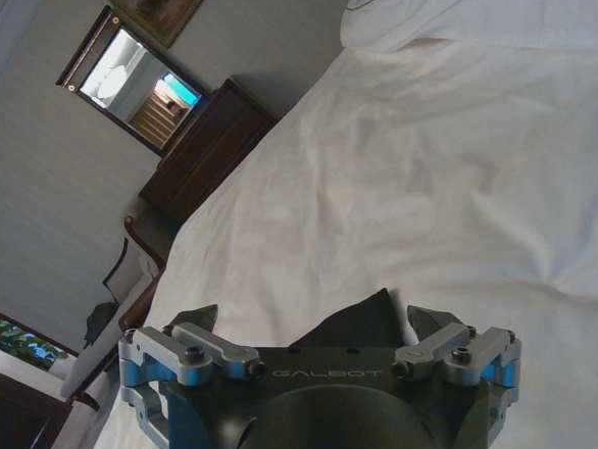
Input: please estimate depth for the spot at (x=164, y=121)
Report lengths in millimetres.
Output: It's about 3285 mm away.
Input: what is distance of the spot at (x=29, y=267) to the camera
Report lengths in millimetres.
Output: The camera is 3681 mm from the spot at (x=29, y=267).
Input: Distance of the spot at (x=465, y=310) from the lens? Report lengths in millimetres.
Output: Looks like 315 mm.
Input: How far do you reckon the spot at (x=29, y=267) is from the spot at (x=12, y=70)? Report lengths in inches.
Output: Somewhere around 69 in.
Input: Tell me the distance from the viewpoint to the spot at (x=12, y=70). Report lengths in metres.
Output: 3.04 m.
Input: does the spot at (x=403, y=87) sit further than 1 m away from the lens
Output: no
